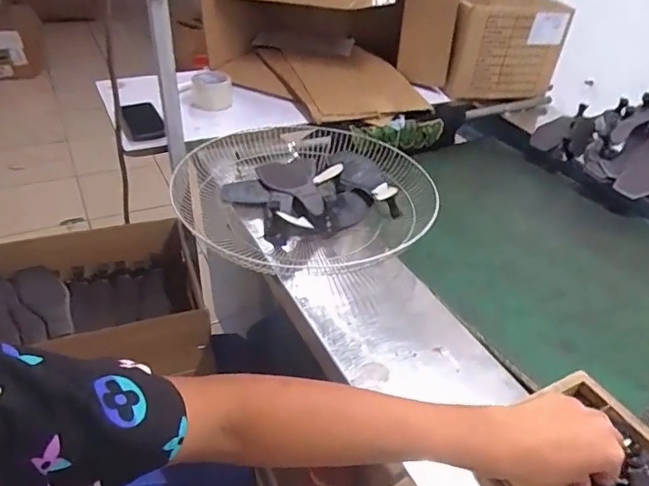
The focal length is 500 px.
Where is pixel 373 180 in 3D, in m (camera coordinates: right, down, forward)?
(0.093, -0.117, 0.935)

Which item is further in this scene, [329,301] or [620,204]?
[620,204]

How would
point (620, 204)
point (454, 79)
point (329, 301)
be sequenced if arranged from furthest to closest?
point (454, 79), point (620, 204), point (329, 301)

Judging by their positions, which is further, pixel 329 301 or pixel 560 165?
pixel 560 165

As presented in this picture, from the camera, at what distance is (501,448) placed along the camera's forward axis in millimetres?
403

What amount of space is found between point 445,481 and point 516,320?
248 mm

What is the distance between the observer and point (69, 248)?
3.389 feet

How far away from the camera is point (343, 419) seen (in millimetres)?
406

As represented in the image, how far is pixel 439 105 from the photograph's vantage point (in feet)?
4.191

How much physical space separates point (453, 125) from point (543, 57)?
27.4cm

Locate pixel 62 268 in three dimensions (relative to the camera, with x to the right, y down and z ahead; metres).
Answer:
(-0.536, 0.052, 1.033)

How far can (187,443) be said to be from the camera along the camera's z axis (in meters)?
0.390

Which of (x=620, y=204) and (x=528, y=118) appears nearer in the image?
(x=620, y=204)

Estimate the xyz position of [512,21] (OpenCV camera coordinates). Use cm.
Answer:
(45.3, -53.7, 119.8)

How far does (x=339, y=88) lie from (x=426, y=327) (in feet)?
2.923

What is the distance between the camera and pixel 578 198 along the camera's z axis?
3.314 feet

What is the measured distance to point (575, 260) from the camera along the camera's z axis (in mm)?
825

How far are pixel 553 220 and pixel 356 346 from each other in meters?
0.494

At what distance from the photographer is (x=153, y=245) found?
107.6 cm

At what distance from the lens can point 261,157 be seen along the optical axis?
1.000 metres

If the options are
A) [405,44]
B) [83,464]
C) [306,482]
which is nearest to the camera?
[83,464]

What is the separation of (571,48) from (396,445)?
210.5 centimetres

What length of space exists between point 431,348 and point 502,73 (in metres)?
0.887
